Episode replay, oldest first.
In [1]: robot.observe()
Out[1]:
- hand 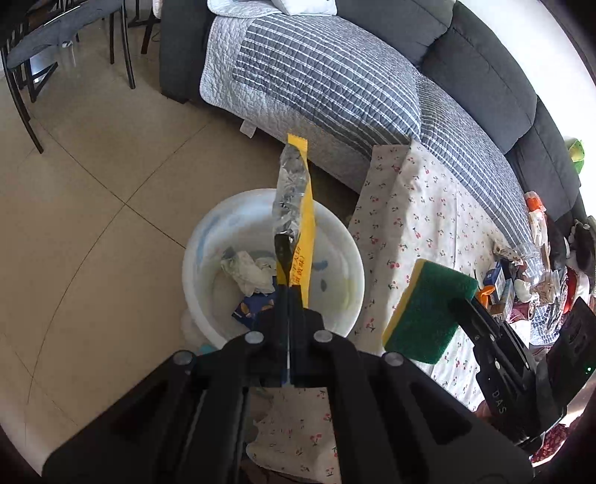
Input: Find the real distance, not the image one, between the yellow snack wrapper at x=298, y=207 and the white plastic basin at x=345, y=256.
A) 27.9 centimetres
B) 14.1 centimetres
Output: B)
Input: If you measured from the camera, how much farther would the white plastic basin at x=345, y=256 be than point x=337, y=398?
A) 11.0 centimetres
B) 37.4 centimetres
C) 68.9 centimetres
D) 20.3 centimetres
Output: D)
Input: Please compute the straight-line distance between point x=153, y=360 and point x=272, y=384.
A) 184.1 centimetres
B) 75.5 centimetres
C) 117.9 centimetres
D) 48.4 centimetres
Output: D)
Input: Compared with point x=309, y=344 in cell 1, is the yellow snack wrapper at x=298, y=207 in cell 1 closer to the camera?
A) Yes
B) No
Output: B)
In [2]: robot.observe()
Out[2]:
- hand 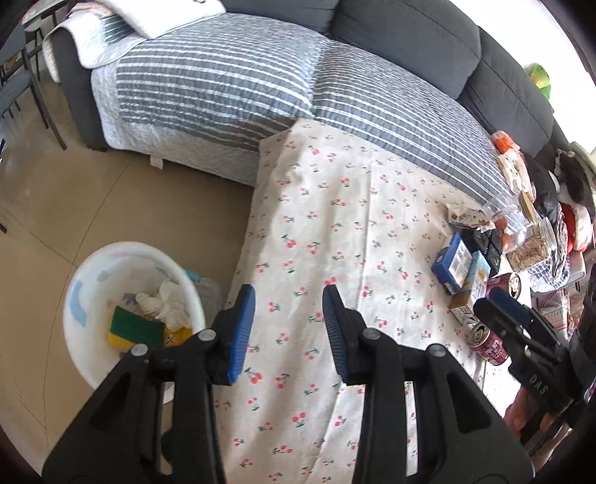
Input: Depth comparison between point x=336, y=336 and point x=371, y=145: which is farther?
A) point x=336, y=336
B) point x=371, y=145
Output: B)
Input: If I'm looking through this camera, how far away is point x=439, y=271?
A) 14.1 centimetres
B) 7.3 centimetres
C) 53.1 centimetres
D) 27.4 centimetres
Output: D)
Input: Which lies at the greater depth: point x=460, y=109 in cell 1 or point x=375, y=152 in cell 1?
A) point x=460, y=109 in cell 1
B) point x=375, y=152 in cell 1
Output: A)
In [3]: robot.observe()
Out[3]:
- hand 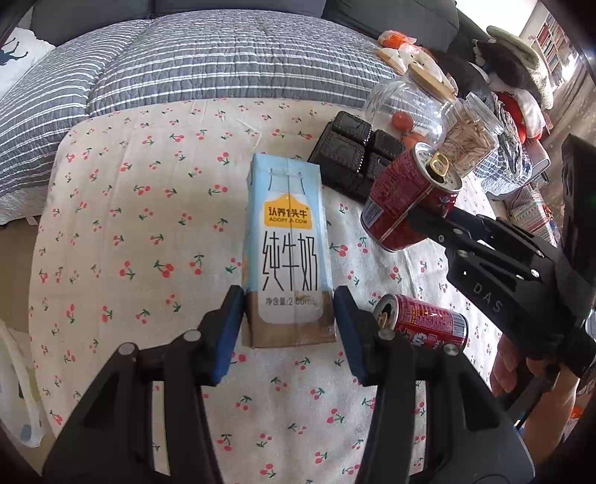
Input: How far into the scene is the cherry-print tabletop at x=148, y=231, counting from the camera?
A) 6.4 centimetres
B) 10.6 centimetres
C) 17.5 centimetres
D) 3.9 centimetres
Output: C)
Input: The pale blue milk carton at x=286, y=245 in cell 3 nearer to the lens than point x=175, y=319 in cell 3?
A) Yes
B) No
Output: A)
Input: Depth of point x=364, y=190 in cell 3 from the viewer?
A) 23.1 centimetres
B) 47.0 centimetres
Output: A)
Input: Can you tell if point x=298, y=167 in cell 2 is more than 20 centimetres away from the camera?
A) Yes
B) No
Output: A)
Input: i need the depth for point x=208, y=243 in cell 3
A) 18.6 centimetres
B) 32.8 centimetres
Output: A)
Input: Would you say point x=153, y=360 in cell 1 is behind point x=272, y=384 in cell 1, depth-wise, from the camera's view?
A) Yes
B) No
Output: A)
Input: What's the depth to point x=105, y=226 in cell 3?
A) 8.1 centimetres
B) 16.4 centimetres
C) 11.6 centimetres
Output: B)
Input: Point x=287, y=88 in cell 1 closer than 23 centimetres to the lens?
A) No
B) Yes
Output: A)
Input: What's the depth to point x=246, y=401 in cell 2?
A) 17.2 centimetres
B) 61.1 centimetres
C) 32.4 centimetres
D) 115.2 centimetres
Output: A)
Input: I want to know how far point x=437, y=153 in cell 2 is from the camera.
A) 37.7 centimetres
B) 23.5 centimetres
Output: A)
